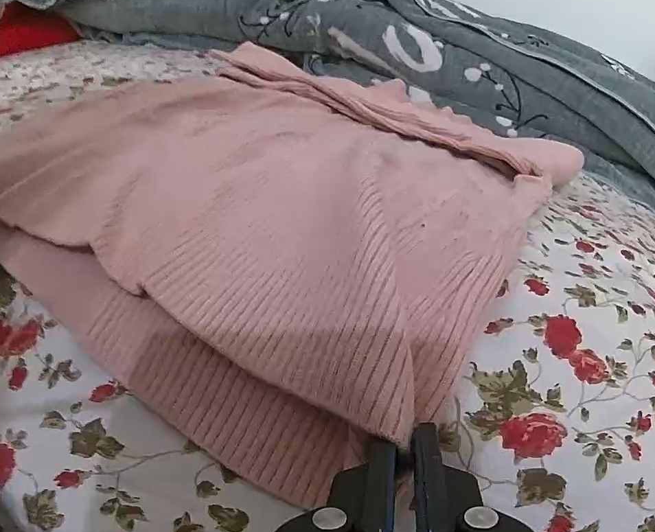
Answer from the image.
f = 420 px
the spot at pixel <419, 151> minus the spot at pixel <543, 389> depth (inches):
7.2
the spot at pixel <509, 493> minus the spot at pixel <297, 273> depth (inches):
-1.5
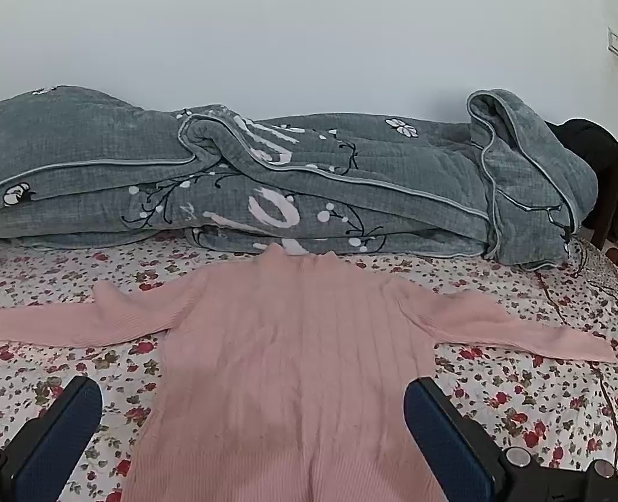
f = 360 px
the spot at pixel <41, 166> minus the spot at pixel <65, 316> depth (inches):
2.7
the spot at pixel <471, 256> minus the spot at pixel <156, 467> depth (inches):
17.7
